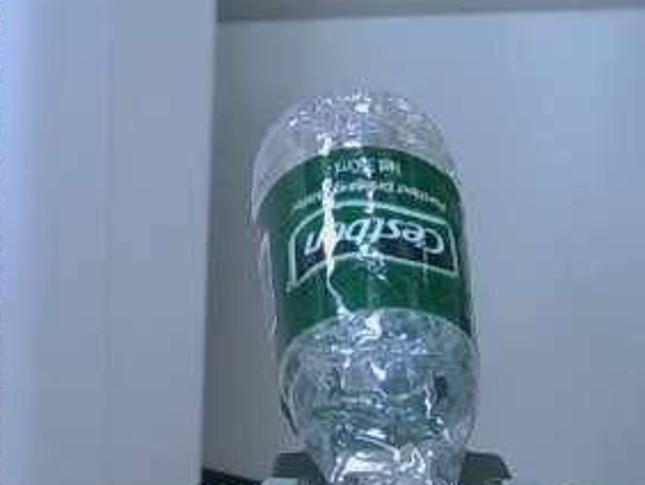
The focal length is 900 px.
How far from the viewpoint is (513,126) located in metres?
1.052

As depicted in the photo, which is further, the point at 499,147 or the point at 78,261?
the point at 499,147

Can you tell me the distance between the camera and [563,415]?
1.042 metres

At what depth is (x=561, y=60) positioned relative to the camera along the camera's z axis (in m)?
1.020

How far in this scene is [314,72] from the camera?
1175 mm

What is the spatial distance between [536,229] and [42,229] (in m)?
0.569

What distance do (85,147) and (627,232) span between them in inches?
23.30

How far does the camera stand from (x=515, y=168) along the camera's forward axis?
3.458 feet

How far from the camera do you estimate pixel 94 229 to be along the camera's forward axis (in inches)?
31.54

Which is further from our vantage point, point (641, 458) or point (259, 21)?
point (259, 21)

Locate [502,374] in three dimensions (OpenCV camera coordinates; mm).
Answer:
(218, 159, 1075)

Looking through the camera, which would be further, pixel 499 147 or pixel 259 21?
pixel 259 21

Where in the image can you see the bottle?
[364, 312]

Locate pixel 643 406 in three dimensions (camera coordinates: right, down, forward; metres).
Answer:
(0.364, 0.185, 0.997)

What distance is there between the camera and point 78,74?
0.767 metres

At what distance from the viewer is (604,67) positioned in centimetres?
99.7

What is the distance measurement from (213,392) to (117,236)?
507 mm

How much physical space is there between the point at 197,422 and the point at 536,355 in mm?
402
